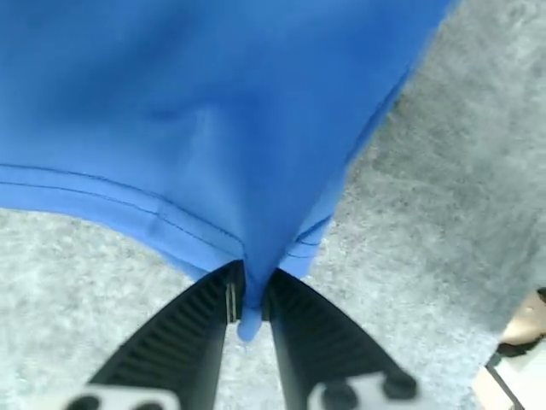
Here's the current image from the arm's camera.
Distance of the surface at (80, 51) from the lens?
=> The camera is 13.5 centimetres from the surface at (80, 51).
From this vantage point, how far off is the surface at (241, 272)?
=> 12.7 centimetres.
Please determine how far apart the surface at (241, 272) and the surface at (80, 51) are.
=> Somewhere around 9.5 centimetres.
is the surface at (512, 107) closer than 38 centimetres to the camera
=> yes
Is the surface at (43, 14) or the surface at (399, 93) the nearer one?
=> It's the surface at (43, 14).
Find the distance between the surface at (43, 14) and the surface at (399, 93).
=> About 13.2 centimetres.
